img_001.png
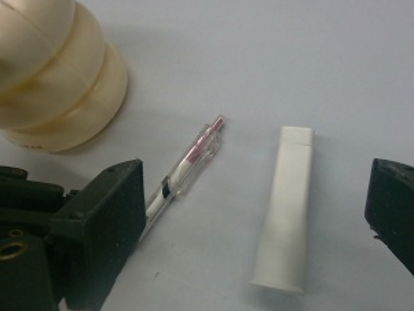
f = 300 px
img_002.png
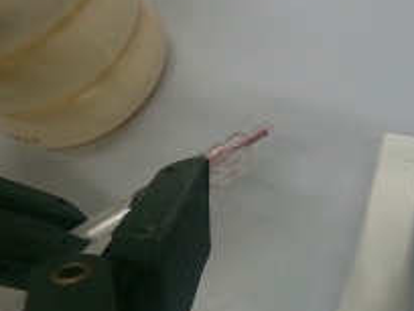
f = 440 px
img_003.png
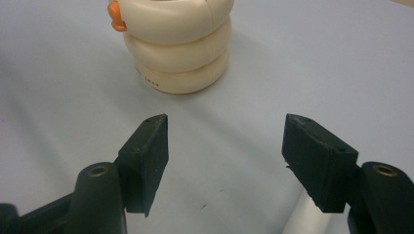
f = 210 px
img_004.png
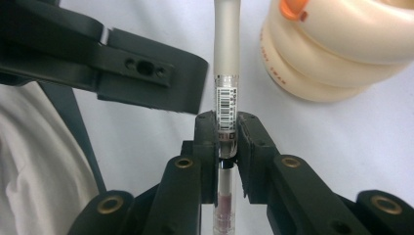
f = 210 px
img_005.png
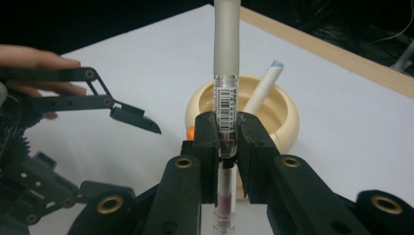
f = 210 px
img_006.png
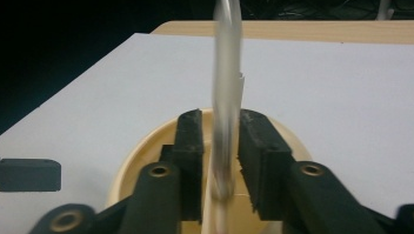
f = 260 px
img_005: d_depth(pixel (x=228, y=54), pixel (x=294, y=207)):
35 millimeters
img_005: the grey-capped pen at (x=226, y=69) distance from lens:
91 millimeters
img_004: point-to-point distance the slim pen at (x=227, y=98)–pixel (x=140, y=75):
38 millimeters
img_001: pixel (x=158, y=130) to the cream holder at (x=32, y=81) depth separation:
44 millimeters
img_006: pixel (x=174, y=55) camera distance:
417 millimeters
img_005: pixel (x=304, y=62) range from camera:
391 millimeters
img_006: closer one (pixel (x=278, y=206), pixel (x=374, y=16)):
Pixel (x=278, y=206)
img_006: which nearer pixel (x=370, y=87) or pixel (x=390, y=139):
Pixel (x=390, y=139)
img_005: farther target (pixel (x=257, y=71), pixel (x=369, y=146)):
Pixel (x=257, y=71)
